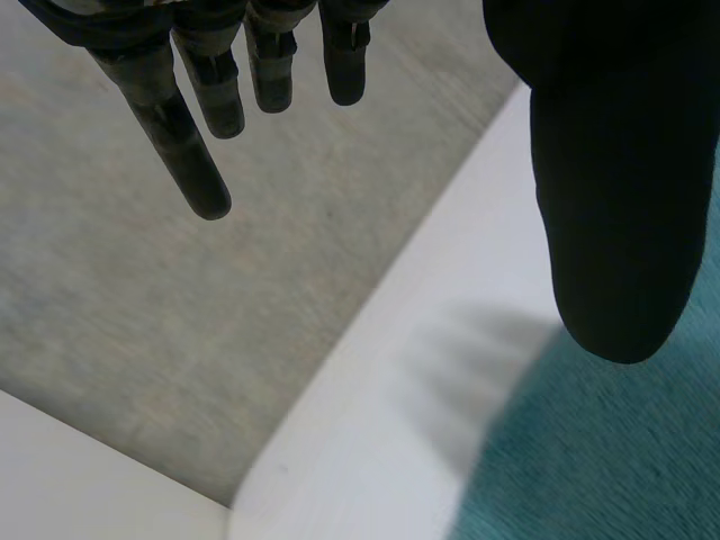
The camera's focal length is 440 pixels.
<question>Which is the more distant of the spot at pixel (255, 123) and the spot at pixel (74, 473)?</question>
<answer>the spot at pixel (255, 123)</answer>
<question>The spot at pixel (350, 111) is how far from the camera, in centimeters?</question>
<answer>52.7 cm</answer>
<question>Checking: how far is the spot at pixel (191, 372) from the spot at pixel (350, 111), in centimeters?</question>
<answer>36.1 cm</answer>
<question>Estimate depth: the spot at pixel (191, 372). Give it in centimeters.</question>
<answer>51.3 cm</answer>
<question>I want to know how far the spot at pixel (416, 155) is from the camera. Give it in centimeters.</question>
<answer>55.2 cm</answer>
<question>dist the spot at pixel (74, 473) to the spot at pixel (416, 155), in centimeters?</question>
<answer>50.4 cm</answer>
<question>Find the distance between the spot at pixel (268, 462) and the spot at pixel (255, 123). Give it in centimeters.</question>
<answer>38.4 cm</answer>
